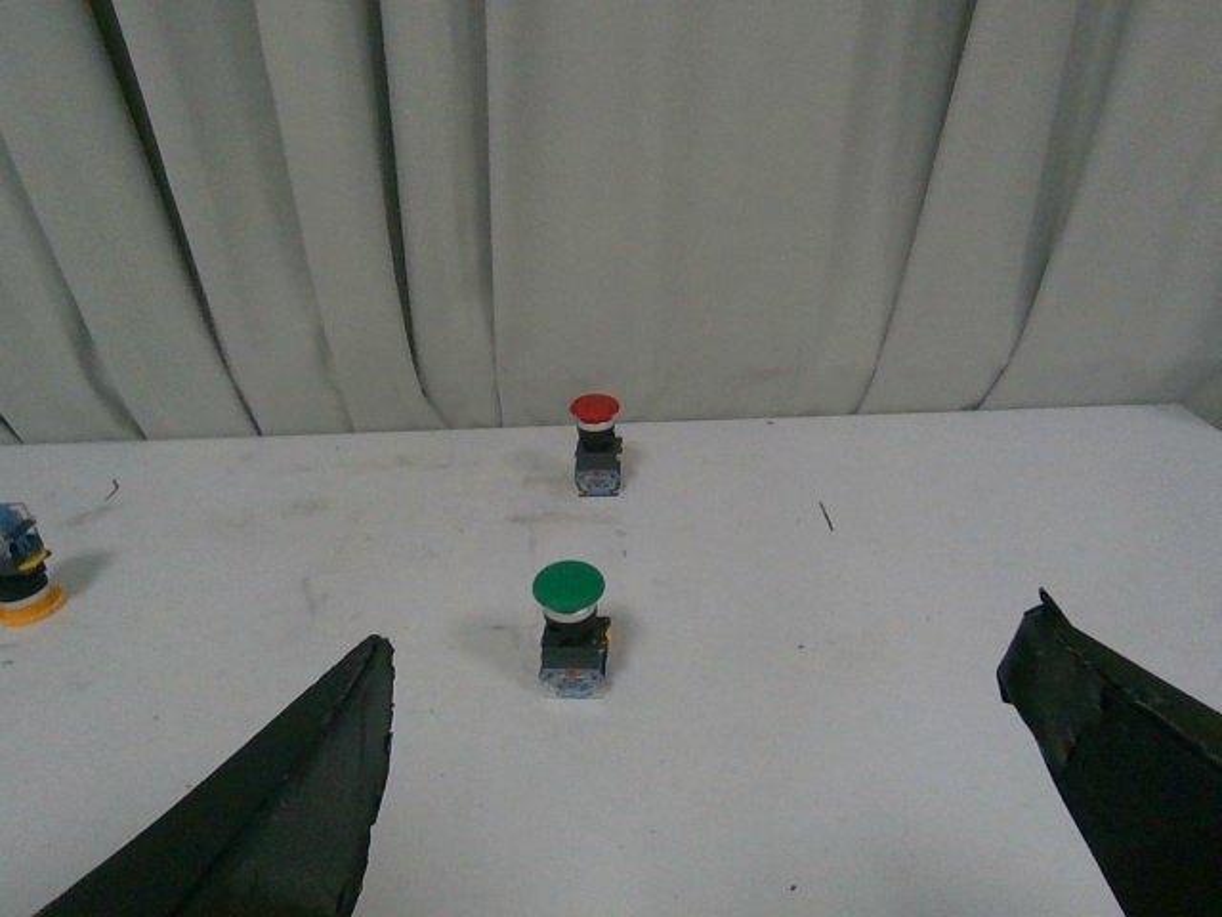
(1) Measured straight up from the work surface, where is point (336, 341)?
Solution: 102 mm
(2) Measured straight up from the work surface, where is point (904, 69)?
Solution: 292 mm
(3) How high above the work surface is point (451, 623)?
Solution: 0 mm
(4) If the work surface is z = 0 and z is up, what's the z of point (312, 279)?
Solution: 158 mm
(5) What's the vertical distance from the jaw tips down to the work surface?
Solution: 264 mm
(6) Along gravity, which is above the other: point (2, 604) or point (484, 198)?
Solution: point (484, 198)
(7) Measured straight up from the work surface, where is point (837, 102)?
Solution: 272 mm
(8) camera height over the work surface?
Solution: 336 mm
